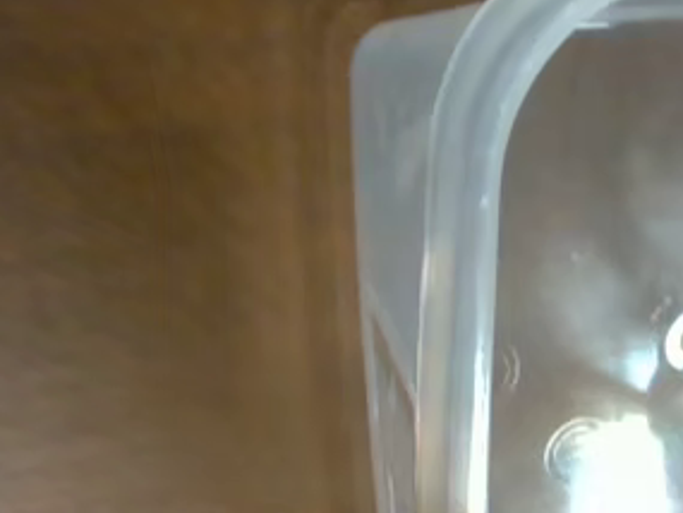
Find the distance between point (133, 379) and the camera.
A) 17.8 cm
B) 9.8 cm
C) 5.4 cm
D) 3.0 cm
A
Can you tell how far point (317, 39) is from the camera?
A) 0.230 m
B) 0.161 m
B
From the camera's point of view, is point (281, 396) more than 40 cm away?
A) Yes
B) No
B
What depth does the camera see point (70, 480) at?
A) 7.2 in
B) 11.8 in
A
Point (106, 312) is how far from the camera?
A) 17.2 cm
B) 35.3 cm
A
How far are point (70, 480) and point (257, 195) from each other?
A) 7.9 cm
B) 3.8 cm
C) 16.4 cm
A
